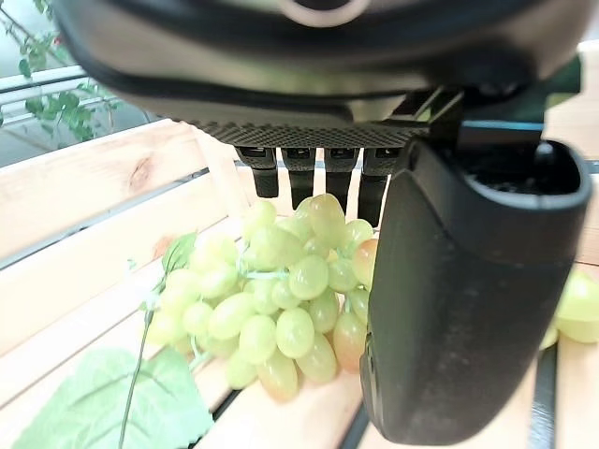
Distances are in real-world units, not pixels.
- distance the spot at pixel column 422, row 213 to the spot at pixel column 290, row 123: 3.5 centimeters
- farther from lens, the spot at pixel column 290, row 123 or the spot at pixel column 199, row 142: the spot at pixel column 199, row 142
- the spot at pixel column 422, row 213 camera depth: 6.0 centimeters
